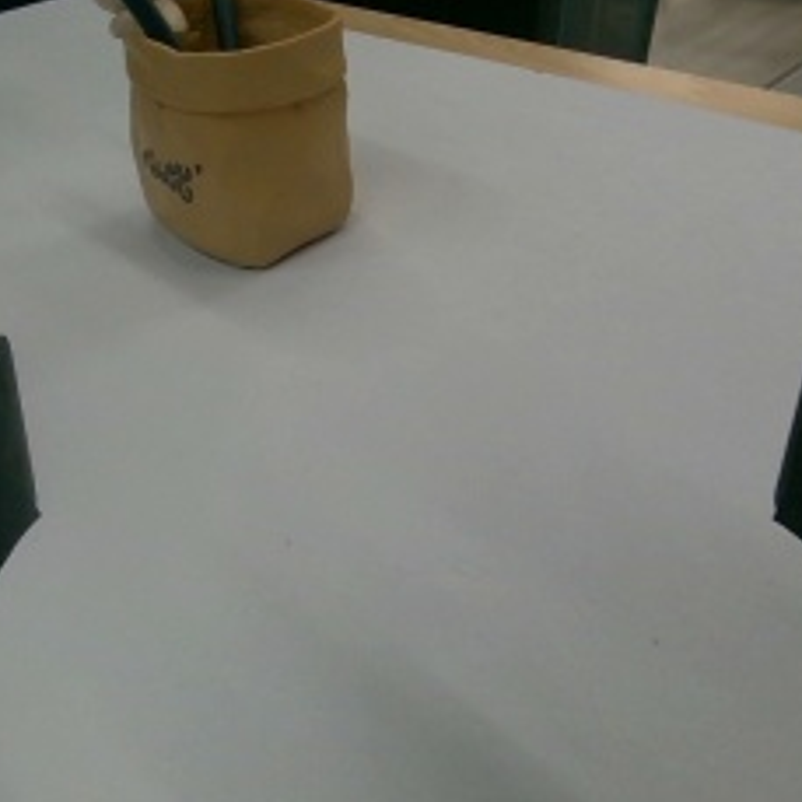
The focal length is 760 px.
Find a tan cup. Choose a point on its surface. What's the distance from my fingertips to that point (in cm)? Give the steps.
Where the fingertips would meet: pixel (422, 432), depth ≈ 11.2 cm
Tan cup: pixel (236, 110), depth ≈ 23.6 cm
Ahead = object depth - fingertip depth = 23.6 - 11.2 = 12.4 cm
Right of the fingertips ≈ -4.8 cm
Down from the fingertips ≈ -9.3 cm
Distance = √(ahead² + right² + down²) = √(12.4² + (-4.8)² + (-9.3)²) = 16.2 cm
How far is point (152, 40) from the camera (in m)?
0.249
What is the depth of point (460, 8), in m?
1.467
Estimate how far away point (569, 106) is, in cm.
37.6
